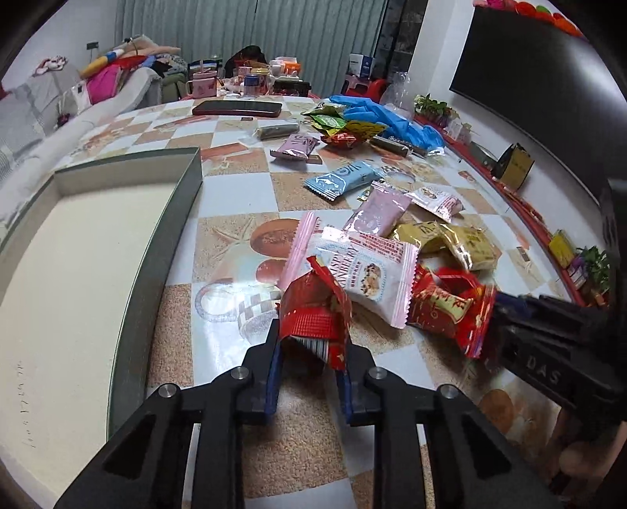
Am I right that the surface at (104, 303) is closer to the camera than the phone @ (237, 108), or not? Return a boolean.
true

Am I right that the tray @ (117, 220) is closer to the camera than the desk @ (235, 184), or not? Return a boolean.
true

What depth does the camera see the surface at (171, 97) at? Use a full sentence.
The range from the camera to the surface at (171, 97) is 158.8 centimeters.

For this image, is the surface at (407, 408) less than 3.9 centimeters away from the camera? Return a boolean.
false

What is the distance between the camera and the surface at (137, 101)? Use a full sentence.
The surface at (137, 101) lies at roughly 110.5 centimeters from the camera.

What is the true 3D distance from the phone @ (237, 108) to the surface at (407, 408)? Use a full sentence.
Measured in 3D, the distance from the phone @ (237, 108) to the surface at (407, 408) is 46.2 centimeters.

